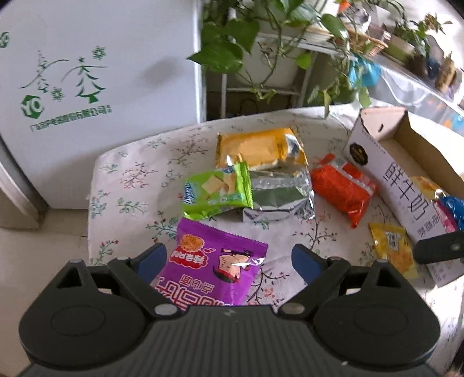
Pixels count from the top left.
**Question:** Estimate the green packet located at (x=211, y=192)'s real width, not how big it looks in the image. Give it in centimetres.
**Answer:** Roughly 7.7 centimetres.

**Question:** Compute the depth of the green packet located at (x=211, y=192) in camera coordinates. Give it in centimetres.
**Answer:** Roughly 23.6 centimetres.

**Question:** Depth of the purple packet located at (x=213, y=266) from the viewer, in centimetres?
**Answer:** Roughly 17.6 centimetres.

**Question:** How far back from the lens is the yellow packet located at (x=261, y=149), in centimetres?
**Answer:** Roughly 27.0 centimetres.

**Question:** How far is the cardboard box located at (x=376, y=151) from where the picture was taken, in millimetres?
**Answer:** Roughly 254 millimetres.

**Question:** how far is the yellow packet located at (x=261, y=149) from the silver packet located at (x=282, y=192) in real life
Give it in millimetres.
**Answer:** Roughly 69 millimetres.

